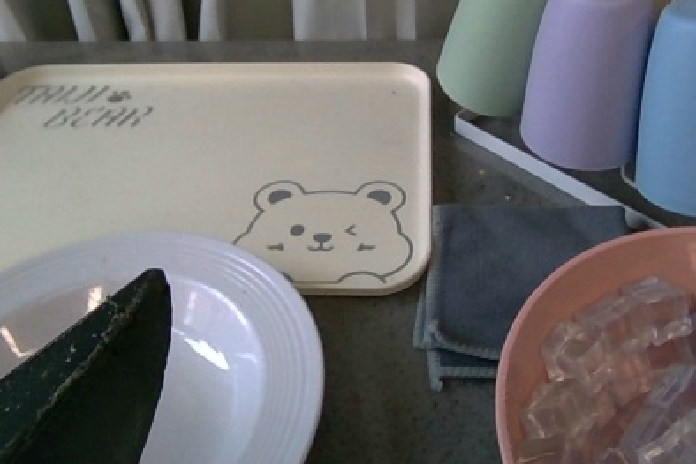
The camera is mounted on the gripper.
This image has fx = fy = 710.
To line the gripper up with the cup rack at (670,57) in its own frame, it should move 0.13 meters right and 0.08 meters down.
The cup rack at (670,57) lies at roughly 0.36 meters from the camera.
